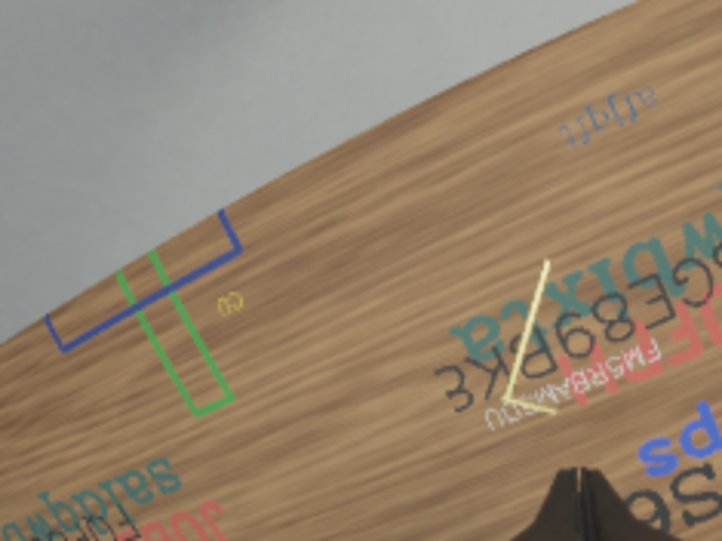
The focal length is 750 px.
**What depth does the camera see the surface at 161,382 at, in inches? Return JSON.**
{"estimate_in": 11.7}

**From this vantage point, how far off is the hex key at 523,345, in inches? Return JSON.**
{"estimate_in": 10.1}

**What's nearer the camera in this picture, the surface at 56,102 or the surface at 471,23? Return JSON.**
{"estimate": "surface at 471,23"}

**What's the distance to the surface at 1,302 from the camera position, in inches? Return JSON.**
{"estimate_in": 48.6}

**Straight-line distance, the hex key at 523,345 to the surface at 56,102, in inches? Return JSON.**
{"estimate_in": 41.8}

